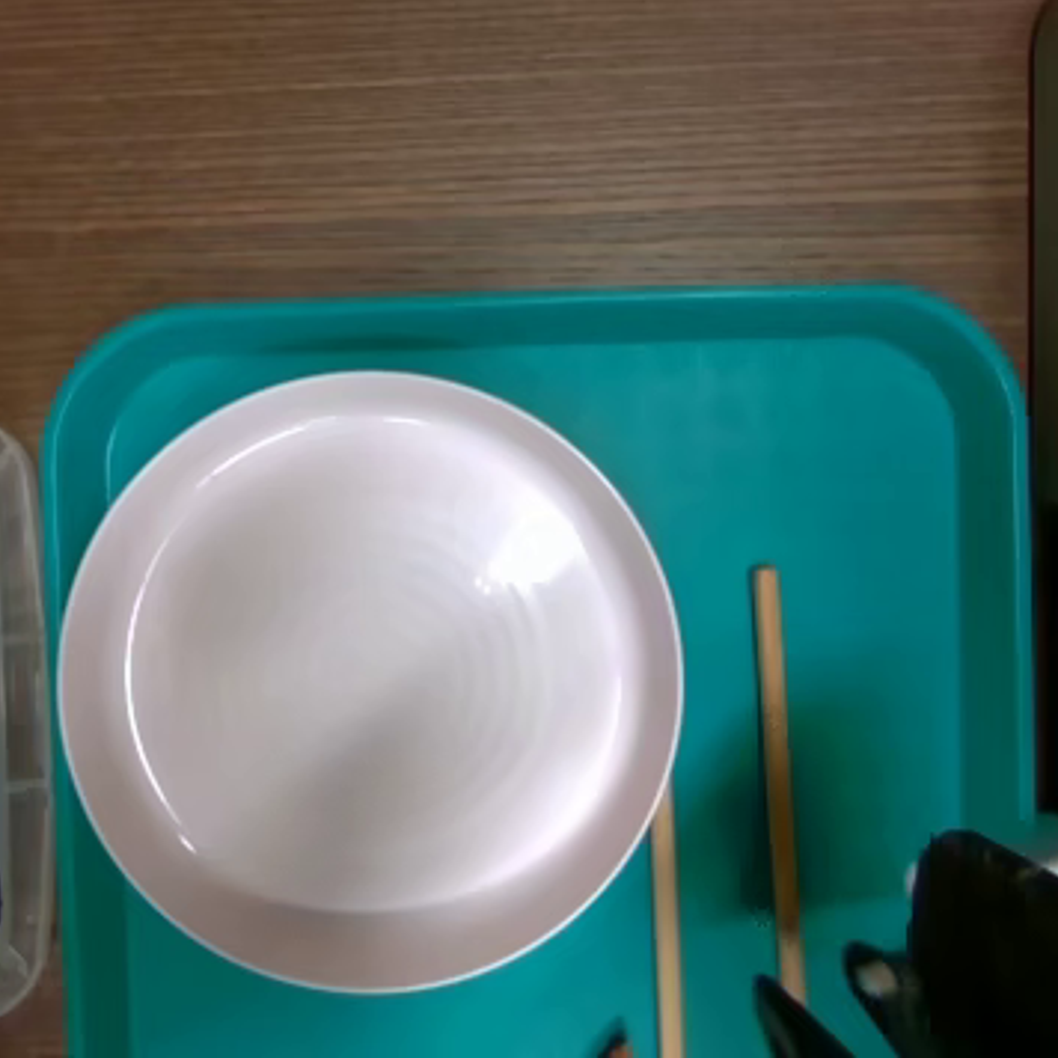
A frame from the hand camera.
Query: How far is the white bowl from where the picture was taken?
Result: 30.5 centimetres.
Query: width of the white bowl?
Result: 18.6 centimetres.
